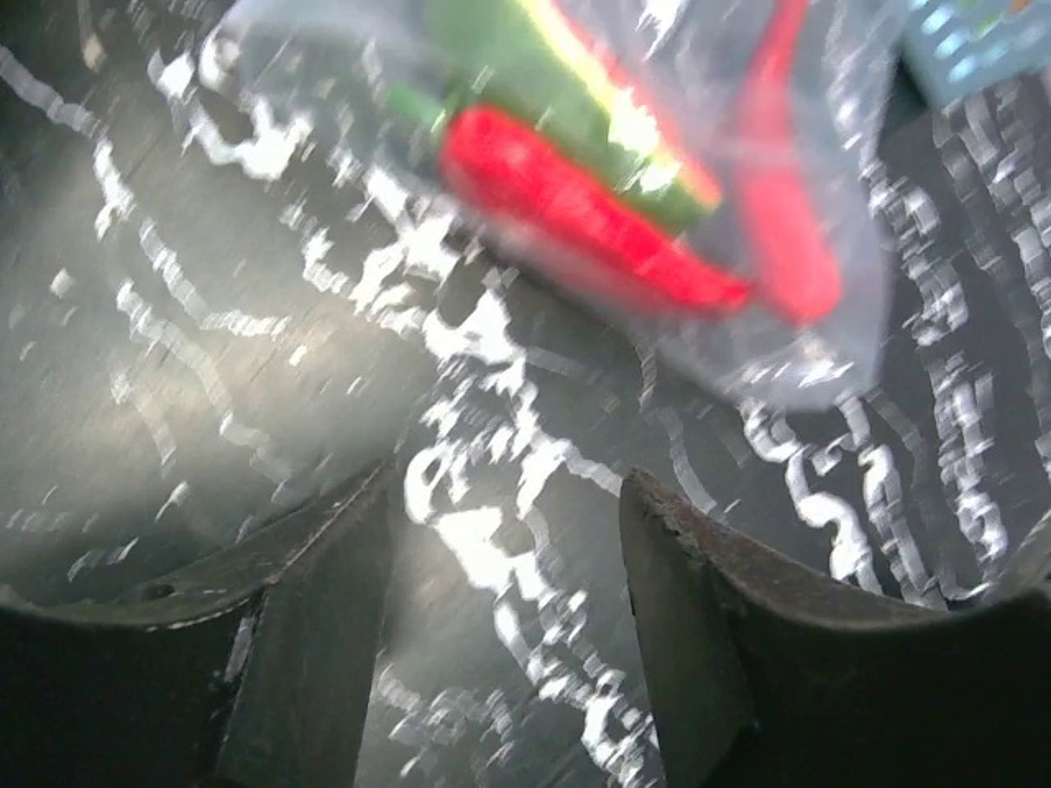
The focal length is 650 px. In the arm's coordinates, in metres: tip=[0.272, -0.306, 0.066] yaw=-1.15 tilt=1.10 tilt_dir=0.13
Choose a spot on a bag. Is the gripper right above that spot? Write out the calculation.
Bag: pixel (662, 155)
Spot straight below the gripper: (422, 484)
Offset right in the picture: about 0.066 m
Offset up in the picture: about 0.105 m
Picture right, in the arm's axes = (cos(yaw), sin(yaw)) = (cos(-1.15), sin(-1.15)) = (0.408, -0.913)
Picture up, in the arm's axes = (-sin(yaw), cos(yaw)) = (0.913, 0.408)
Move = offset right * picture right + offset up * picture up = 0.066 * (0.408, -0.913) + 0.105 * (0.913, 0.408) = (0.123, -0.017) m
New position = tip + move = (0.272, -0.306) + (0.123, -0.017) = (0.395, -0.323) m
Distance to move = sqrt(0.123^2 + (-0.017)^2) = 0.124 m
Lined up (within 0.02 m)? 0.124 >= 0.02, so no
